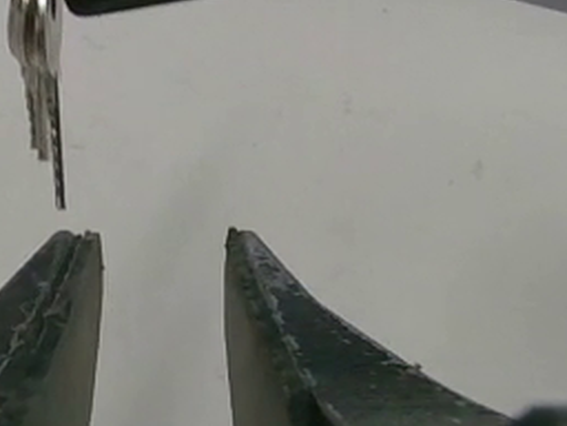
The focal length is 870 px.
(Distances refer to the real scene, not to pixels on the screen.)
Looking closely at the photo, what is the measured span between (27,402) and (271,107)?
0.527 metres

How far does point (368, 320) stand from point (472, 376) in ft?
0.197

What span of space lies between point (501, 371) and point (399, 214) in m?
0.113

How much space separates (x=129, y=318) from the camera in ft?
1.555

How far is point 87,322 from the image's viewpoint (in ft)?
0.416

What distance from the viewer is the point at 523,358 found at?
1.623 ft

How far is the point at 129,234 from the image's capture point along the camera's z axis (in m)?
0.510

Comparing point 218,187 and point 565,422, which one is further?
point 218,187

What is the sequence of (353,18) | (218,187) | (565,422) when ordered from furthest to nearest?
(353,18)
(218,187)
(565,422)

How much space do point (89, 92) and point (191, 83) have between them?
2.81 inches

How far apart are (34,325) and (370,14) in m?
0.611

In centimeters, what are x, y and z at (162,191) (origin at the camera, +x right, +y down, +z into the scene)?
(-7.5, -1.3, 53.5)

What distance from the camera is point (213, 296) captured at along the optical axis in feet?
1.610

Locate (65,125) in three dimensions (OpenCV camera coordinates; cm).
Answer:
(-14.4, -5.8, 56.0)

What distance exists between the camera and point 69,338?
0.104m

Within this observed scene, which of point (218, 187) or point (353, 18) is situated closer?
point (218, 187)

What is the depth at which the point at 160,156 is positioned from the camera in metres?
0.554

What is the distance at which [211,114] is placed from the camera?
0.584m

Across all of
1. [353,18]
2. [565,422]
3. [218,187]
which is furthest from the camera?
[353,18]

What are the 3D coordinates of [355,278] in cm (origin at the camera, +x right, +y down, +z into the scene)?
(3.9, 3.7, 51.3)

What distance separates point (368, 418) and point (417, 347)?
42.3cm

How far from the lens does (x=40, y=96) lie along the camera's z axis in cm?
13.6
